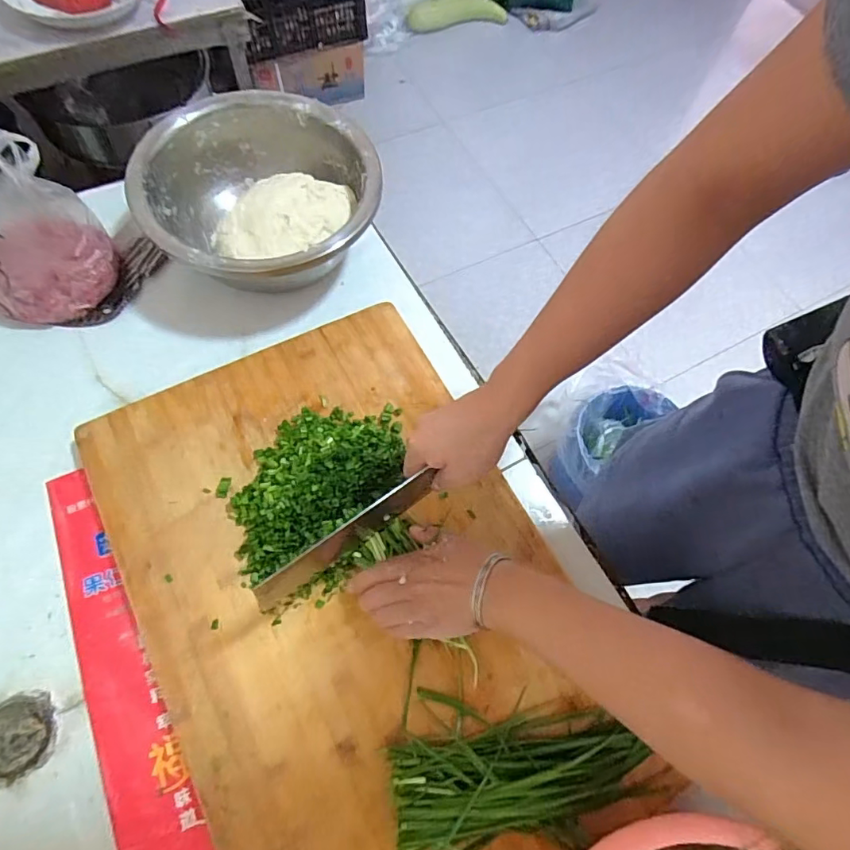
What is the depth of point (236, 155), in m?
0.560
